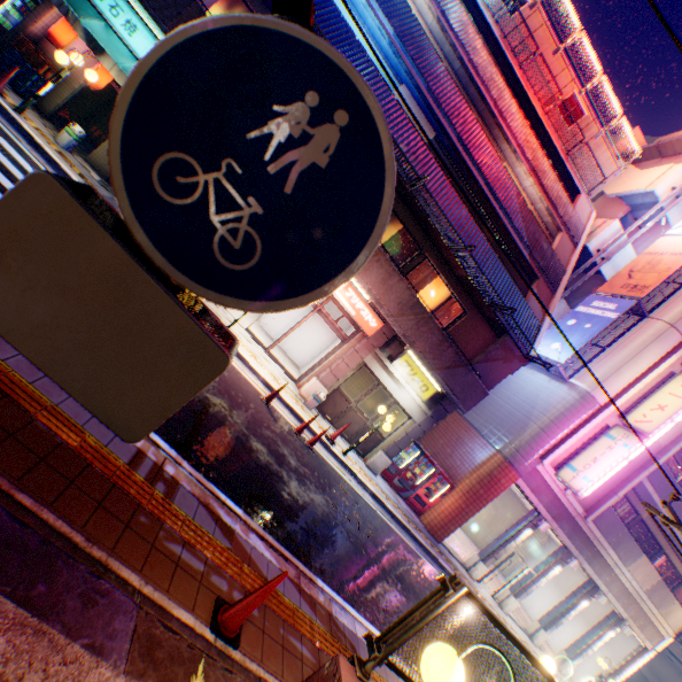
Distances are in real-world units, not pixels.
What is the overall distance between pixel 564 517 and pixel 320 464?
508 inches

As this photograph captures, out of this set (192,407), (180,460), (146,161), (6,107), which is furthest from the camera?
(6,107)

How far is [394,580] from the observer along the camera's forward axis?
9.49m

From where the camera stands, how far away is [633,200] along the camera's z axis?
21082mm

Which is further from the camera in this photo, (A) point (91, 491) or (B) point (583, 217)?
(B) point (583, 217)

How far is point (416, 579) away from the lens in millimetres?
10967

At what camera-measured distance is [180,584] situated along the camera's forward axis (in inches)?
154

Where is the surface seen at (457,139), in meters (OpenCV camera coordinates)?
(4.32, -7.49, 13.34)

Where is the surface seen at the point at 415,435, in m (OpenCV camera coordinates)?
(2.94, 3.73, 14.63)

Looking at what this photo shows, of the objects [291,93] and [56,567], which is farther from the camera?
[56,567]

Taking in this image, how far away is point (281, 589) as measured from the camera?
205 inches

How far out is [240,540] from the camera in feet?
17.0

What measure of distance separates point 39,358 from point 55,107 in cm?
1503

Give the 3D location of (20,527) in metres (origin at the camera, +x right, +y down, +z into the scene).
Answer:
(-2.49, 1.44, 2.95)

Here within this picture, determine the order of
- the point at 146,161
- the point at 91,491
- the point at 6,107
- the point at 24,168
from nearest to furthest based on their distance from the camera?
the point at 146,161, the point at 91,491, the point at 24,168, the point at 6,107

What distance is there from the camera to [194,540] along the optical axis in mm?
4476

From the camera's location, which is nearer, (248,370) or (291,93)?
(291,93)

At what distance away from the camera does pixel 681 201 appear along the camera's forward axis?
19178 millimetres

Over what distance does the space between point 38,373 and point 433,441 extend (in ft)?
58.9

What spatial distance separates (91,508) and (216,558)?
1644 millimetres

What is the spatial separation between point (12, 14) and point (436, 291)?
1594 centimetres

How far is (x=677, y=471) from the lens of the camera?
62.2 ft

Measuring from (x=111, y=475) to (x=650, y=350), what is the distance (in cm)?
1920
